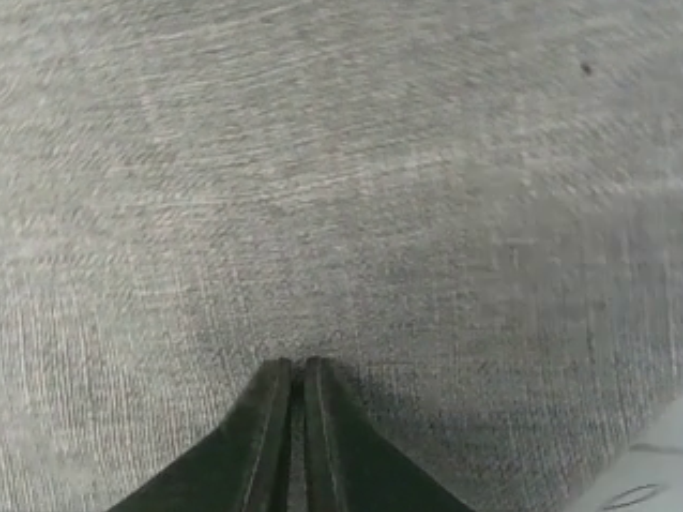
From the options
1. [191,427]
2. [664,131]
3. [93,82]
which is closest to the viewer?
[664,131]

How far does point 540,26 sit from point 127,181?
0.074 metres

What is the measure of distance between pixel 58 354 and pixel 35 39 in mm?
62

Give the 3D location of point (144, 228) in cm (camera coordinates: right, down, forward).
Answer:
(-3.6, -0.5, 15.1)

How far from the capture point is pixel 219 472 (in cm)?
9.2

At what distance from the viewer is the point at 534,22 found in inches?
4.86

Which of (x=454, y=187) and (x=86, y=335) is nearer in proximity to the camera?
(x=454, y=187)

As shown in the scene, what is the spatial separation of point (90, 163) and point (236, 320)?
0.038 meters

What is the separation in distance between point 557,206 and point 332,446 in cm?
5.5

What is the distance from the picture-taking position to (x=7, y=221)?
0.159m

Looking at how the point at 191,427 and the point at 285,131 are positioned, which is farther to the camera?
the point at 191,427

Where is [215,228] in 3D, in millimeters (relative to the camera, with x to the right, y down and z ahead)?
(-22, -5, 148)

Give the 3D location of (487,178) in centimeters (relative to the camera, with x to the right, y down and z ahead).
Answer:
(2.3, -1.2, 13.3)

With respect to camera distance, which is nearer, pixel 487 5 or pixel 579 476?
pixel 487 5

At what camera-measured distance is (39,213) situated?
0.156 meters

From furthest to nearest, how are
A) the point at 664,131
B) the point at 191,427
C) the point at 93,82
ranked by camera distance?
the point at 191,427 → the point at 93,82 → the point at 664,131

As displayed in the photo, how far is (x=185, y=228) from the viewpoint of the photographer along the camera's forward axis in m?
0.149

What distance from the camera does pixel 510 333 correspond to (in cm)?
14.1

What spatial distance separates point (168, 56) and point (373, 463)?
0.079 meters

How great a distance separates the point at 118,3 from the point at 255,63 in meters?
0.025

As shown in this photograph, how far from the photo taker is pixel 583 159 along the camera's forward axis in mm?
128

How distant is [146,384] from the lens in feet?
0.537

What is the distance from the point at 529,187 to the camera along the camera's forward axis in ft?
0.432
